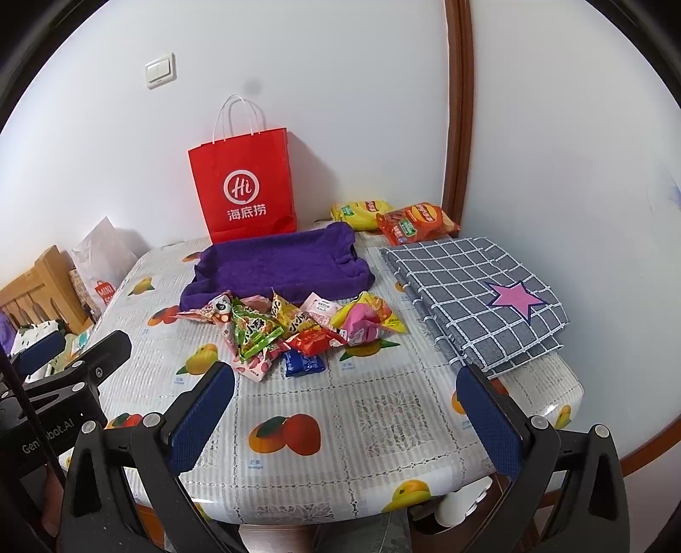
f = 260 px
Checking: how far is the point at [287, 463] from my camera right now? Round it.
Approximately 9 inches.
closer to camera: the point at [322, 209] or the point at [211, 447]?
The point at [211, 447] is the nearer one.
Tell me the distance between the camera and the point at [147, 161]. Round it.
20 inches.
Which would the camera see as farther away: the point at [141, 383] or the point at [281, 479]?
The point at [141, 383] is more distant.
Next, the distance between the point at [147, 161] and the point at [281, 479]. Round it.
~31 inches
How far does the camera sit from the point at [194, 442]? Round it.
Depth: 3 inches.
